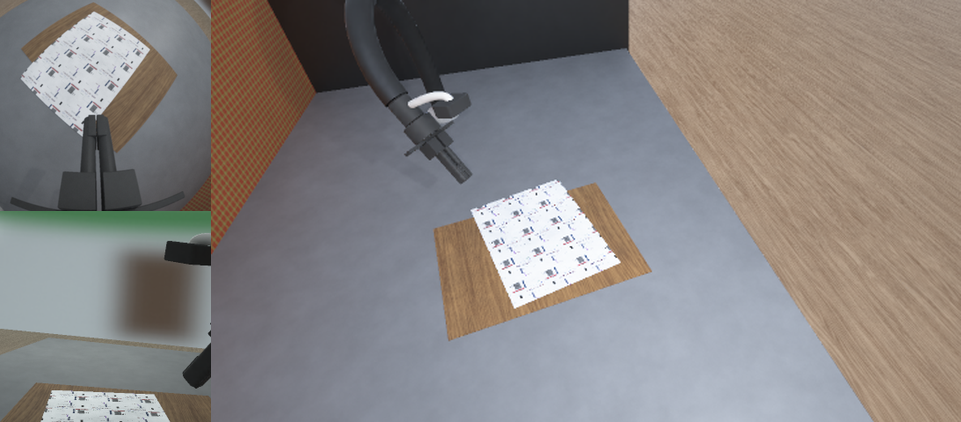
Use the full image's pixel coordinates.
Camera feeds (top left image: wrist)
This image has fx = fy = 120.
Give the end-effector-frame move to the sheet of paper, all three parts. Left 2.0 cm, up 2.5 cm, forward 15.4 cm.
